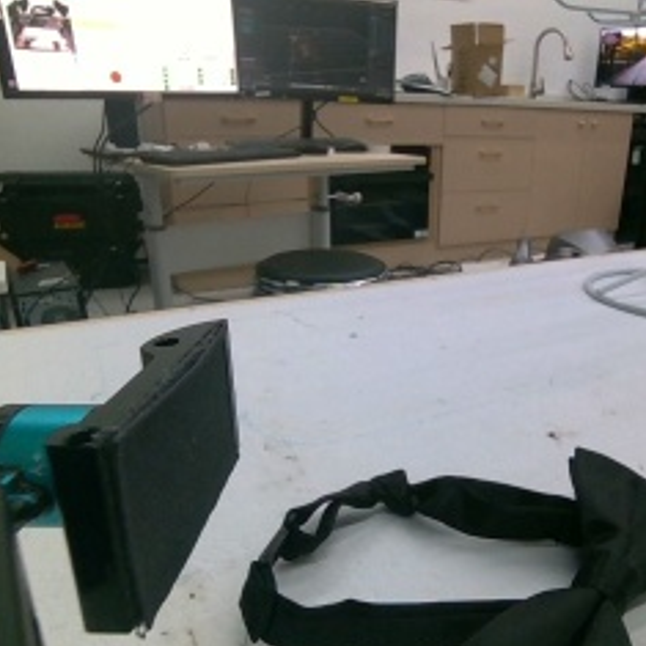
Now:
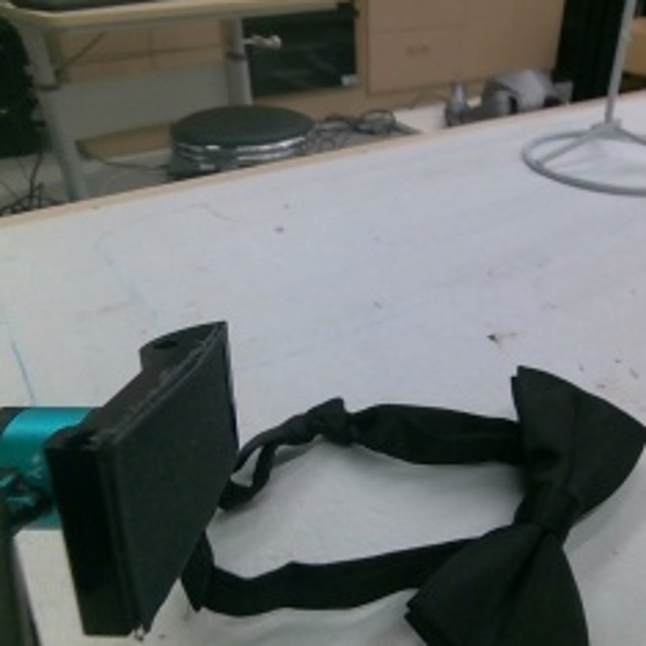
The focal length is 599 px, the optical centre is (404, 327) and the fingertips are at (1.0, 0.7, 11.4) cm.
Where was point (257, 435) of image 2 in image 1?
[323, 495]
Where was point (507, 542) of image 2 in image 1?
[564, 603]
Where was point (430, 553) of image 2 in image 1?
[484, 610]
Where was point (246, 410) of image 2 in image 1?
[314, 479]
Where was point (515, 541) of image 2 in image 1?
[572, 602]
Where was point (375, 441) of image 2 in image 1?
[434, 509]
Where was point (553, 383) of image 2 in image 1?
[613, 466]
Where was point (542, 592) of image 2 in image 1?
out of view
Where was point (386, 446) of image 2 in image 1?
[445, 515]
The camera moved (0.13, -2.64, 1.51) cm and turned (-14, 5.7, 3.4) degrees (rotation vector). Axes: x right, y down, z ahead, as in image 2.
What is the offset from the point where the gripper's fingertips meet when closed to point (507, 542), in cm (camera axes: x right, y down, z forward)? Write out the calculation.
Match in image 1: (564, 603)
Lens distortion: small
With the camera's turn undone = (564, 603) rotated by (14, -5.7, -3.4) degrees = (503, 430)
Disparity in y = 430 − 542 = -112 px
Pixels from centre = 430 − 327 = 103 px
Depth = (focal length × move down − pixels from centre × move ahead) / disparity = (599 × (-2.64) − 103 × 1.51) / (-112) = (-1581.36 − 155.53) / (-112) = -1736.89 / (-112) = 15.5 cm
Right of the camera = (x − centre x) × depth / focal length = (507 − 404) × 15.5 / 599 = 2.7 cm
Down from the camera = (y − centre y) × depth / focal length = (542 − 327) × 15.5 / 599 = 5.6 cm
Offset = (right, down, depth) − fingertips = (2.7, 5.6, 15.5) − (1.0, 0.7, 11.4) = (1.7, 4.9, 4.1) cm
Is that point where the fingertips would close? no
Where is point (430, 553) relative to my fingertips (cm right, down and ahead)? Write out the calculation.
Match in image 1: (484, 610)
Lens distortion: small
With the camera's turn undone = (484, 610) rotated by (14, -5.7, -3.4) degrees = (431, 442)
Disparity in y = 442 − 553 = -111 px
Pixels from centre = 442 − 327 = 115 px
Depth = (focal length × move down − pixels from centre × move ahead) / disparity = (599 × (-2.64) − 115 × 1.51) / (-111) = (-1581.36 − 173.65) / (-111) = -1755.01 / (-111) = 15.8 cm
Right of the camera = (x − centre x) × depth / focal length = (430 − 404) × 15.8 / 599 = 0.7 cm
Down from the camera = (y − centre y) × depth / focal length = (553 − 327) × 15.8 / 599 = 6.0 cm
Offset = (right, down, depth) − fingertips = (0.7, 6.0, 15.8) − (1.0, 0.7, 11.4) = (-0.3, 5.3, 4.4) cm
Is that point where the fingertips would close? no
